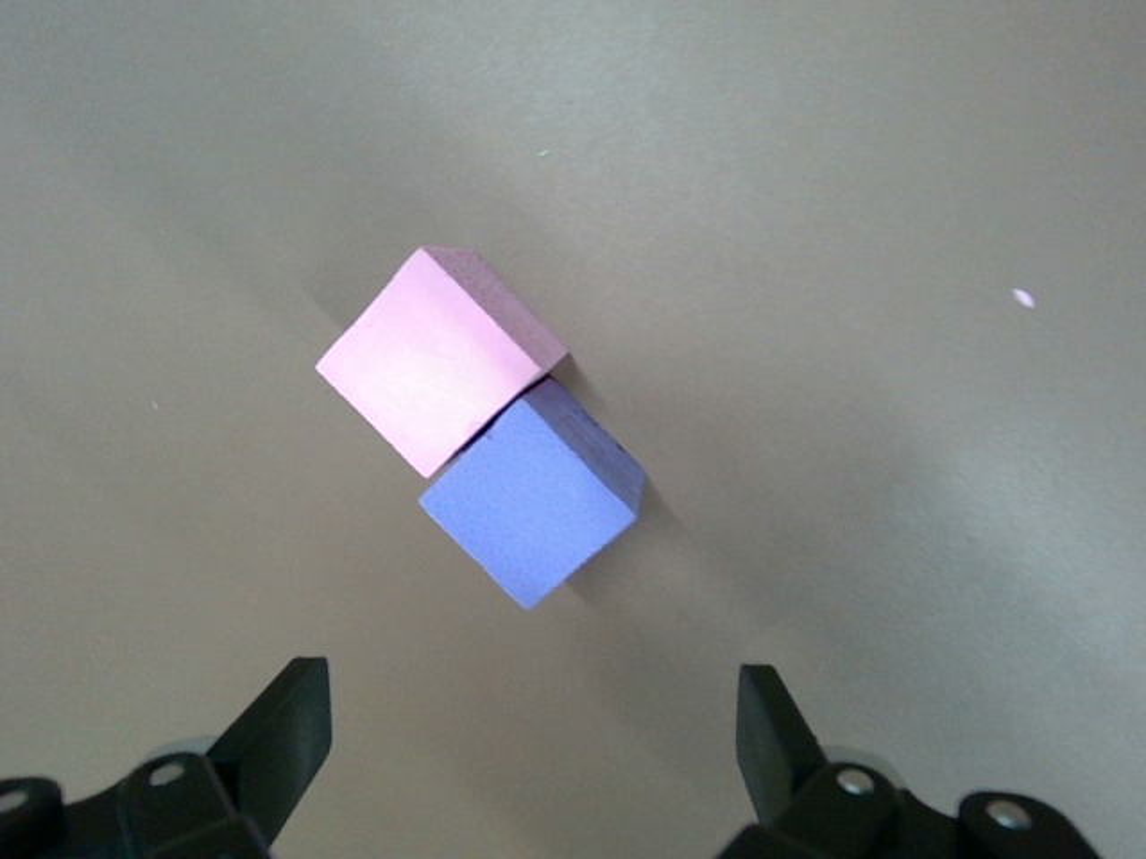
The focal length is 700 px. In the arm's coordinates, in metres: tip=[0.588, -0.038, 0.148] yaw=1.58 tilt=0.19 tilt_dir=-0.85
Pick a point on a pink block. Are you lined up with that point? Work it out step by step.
Pink block: at (443, 349)
Where the gripper would land: (588, 552)
Gap right in the image ≈ -0.051 m
Gap up in the image ≈ 0.074 m
Image right, in the arm's axes = (cos(yaw), sin(yaw)) = (cos(1.58), sin(1.58)) = (-0.009, 1.000)
Image up, in the arm's axes = (-sin(yaw), cos(yaw)) = (-1.000, -0.009)
Move = gap right × image right + gap up × image up = -0.051 × (-0.009, 1.000) + 0.074 × (-1.000, -0.009) = (-0.074, -0.052) m
Goal = tip + move = (0.588, -0.038) + (-0.074, -0.052) = (0.514, -0.090) m
Length of the move = √((-0.074)² + (-0.052)²) = 0.090 m
Lined up (within 0.02 m)? 0.090 ≥ 0.02, so no
